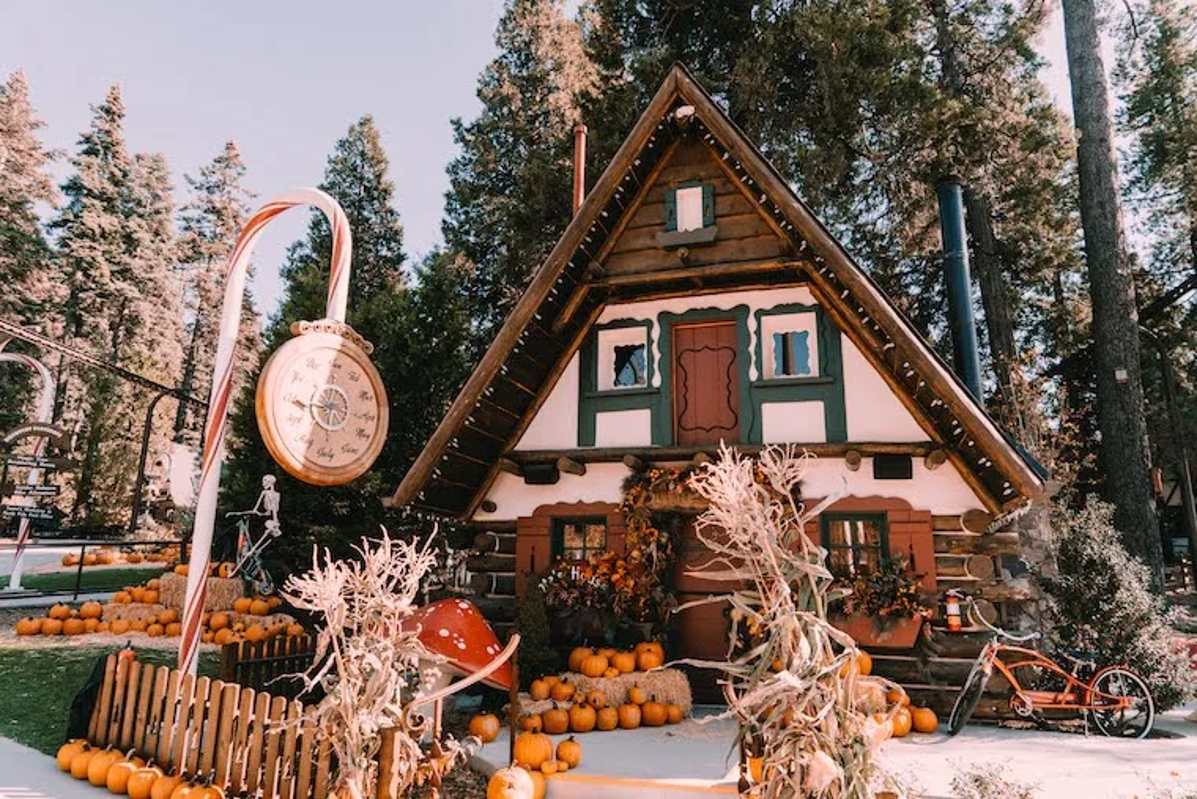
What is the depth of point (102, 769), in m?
5.56
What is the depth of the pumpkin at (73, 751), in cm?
584.4
